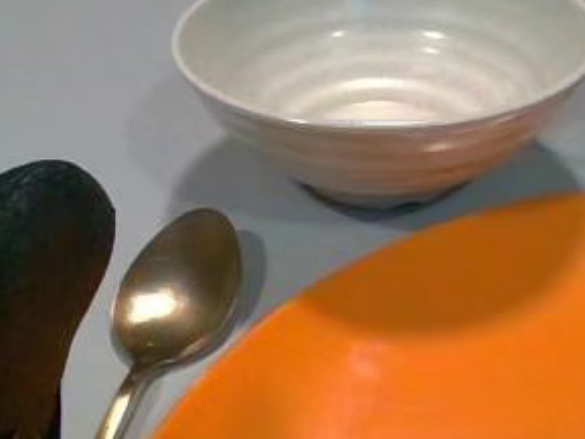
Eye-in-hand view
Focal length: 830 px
Out of point column 116, row 383 and point column 9, row 237, which is closer in?
Closer: point column 9, row 237
I need to know: is point column 533, row 336 nearer the camera than point column 179, row 136 is?
Yes
What distance separates point column 345, row 25 from the camera?
37 cm.
Estimate the distance from the camera to point column 318, row 65.
I'd estimate 37 cm.
